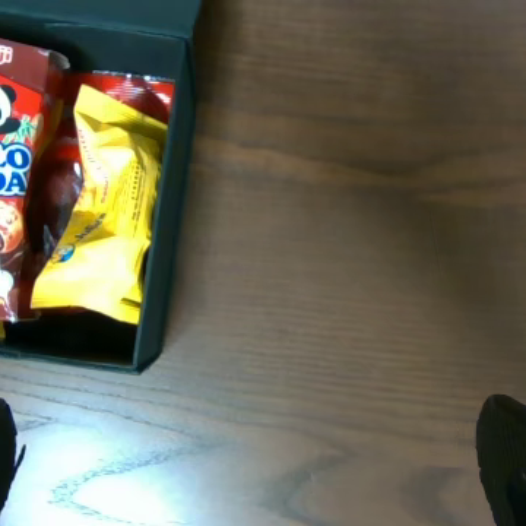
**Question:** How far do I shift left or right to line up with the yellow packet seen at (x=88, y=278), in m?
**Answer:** left 0.074m

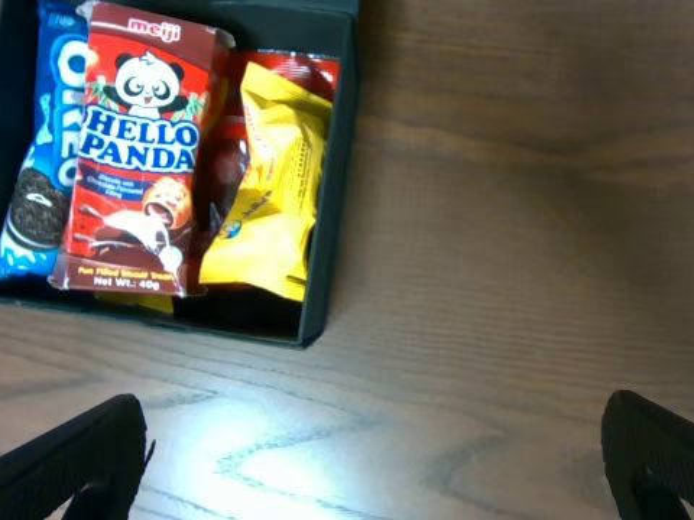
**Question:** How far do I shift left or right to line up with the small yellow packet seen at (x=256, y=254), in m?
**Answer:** left 0.055m

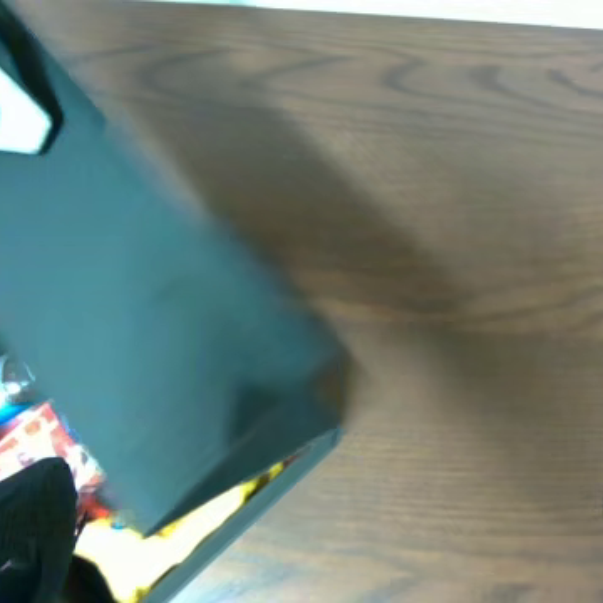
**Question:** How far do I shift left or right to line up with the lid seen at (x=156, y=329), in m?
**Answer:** left 0.052m

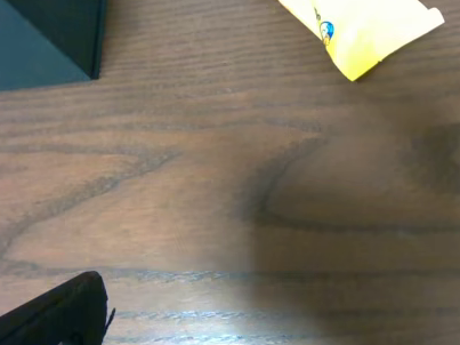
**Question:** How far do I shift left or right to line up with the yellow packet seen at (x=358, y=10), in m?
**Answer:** right 0.039m

